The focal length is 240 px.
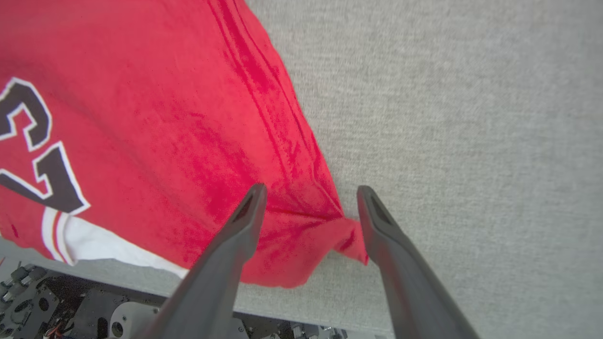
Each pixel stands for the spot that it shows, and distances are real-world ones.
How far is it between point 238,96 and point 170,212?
3.17 inches

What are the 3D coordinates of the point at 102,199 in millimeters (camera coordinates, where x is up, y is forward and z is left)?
(-18, 139, 121)

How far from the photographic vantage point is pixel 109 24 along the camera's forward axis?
0.131 metres

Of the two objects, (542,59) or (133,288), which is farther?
(133,288)

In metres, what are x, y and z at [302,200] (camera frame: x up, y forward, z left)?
(-0.018, 0.134, -0.001)

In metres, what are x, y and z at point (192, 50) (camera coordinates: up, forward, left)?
(0.067, 0.130, 0.061)

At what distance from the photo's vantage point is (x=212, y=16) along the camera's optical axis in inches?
4.96

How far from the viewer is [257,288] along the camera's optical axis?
150mm

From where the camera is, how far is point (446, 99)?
12.4cm

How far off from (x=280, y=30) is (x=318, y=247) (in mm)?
124

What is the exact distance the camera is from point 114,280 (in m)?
0.161

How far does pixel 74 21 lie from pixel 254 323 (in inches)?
8.67

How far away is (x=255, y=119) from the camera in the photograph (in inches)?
5.18

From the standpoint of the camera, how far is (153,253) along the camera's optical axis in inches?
5.73

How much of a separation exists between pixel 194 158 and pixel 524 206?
0.186 m

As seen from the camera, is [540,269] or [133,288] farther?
[133,288]

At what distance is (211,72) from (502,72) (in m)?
0.156

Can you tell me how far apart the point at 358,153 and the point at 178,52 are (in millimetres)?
117

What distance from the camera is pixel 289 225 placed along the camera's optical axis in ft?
0.445

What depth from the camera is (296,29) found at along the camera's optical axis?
129 mm
